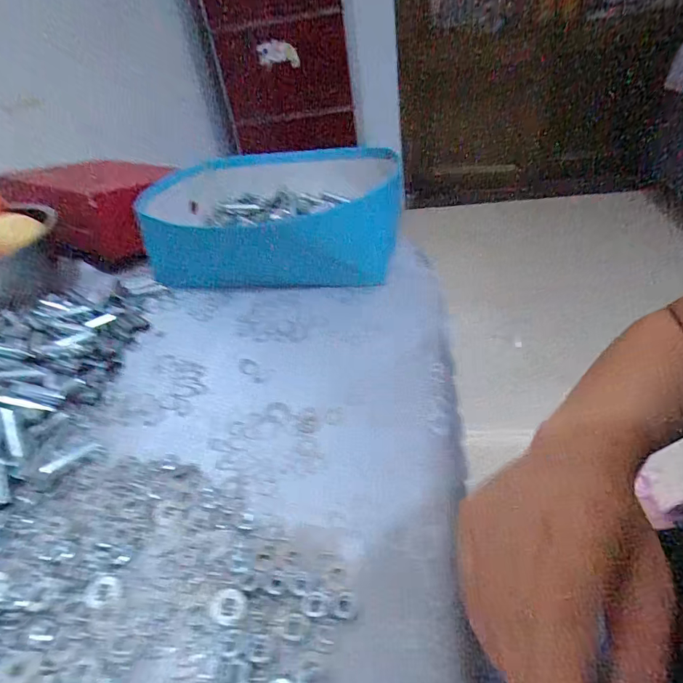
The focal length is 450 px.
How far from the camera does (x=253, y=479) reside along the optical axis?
0.30m

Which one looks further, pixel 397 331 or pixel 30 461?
pixel 397 331

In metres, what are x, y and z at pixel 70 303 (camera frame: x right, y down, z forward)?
(-0.305, -0.043, 0.504)

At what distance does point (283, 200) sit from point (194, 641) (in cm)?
46.7

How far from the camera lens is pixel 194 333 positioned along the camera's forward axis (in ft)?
1.48

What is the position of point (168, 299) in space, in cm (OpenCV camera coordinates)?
(-20.0, -4.8, 51.7)

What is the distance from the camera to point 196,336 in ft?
1.47

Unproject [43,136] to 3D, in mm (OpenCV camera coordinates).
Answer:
(-458, -314, 687)

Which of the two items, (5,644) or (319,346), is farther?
(319,346)

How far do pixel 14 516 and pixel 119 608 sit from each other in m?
0.11

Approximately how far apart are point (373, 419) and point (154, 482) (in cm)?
15.8

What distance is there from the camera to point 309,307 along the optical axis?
1.536 feet

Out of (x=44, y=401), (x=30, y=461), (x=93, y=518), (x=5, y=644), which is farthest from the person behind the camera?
(x=44, y=401)

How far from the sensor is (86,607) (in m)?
0.24

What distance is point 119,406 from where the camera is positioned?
1.237ft

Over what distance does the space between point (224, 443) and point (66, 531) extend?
0.357 ft

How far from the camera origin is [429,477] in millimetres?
284

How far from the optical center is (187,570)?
25.4 cm

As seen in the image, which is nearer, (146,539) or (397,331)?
(146,539)

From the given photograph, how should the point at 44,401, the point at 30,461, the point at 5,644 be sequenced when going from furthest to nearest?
the point at 44,401 → the point at 30,461 → the point at 5,644

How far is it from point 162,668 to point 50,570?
0.10 m

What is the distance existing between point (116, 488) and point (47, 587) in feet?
0.22

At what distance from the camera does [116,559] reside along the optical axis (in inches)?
10.35
